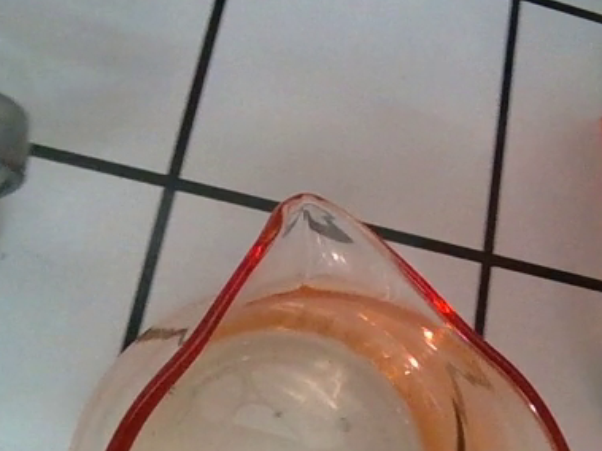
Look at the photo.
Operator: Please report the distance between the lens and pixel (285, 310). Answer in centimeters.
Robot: The camera is 17.3 centimeters from pixel (285, 310).
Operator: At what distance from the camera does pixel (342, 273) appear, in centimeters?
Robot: Close to 18.3 centimeters.
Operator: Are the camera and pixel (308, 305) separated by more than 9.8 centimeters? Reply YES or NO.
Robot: YES.
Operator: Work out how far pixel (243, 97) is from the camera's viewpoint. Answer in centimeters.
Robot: Pixel (243, 97) sits about 19.9 centimeters away.
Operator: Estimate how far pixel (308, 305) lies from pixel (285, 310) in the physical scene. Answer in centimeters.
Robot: Approximately 0.7 centimeters.
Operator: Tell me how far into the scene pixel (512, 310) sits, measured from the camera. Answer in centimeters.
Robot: That's 19.3 centimeters.
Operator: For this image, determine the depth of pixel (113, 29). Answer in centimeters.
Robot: About 19.8 centimeters.
